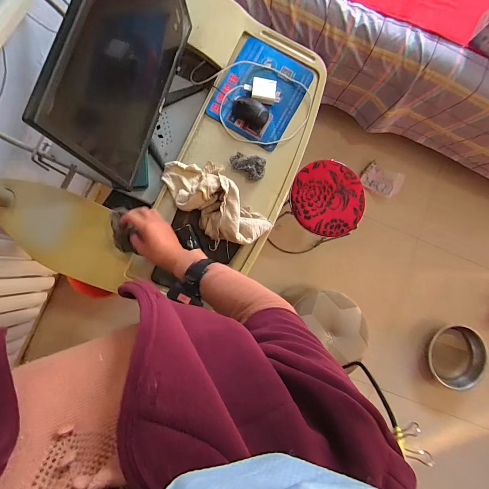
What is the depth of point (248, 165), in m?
0.707
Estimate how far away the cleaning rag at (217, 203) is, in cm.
69.4
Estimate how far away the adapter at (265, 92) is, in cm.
73.9
